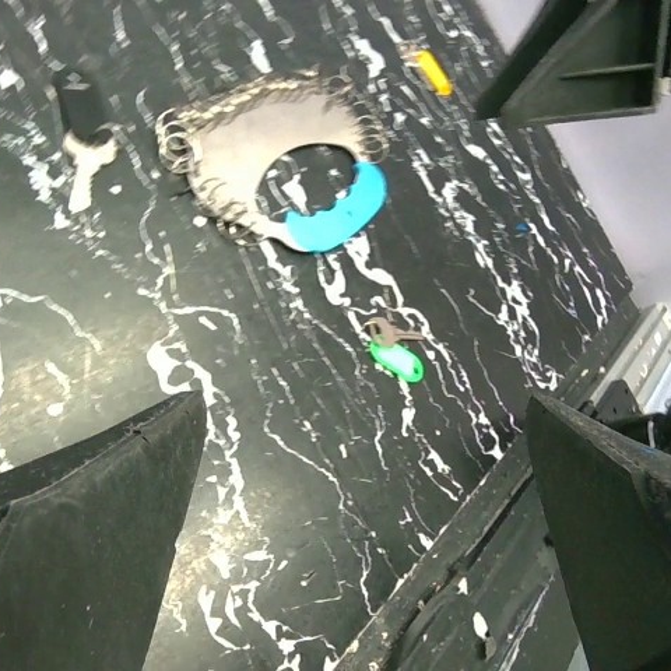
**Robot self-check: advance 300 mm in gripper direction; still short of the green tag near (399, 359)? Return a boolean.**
False

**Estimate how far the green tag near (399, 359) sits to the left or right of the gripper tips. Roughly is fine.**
Looks like 0.02 m right.

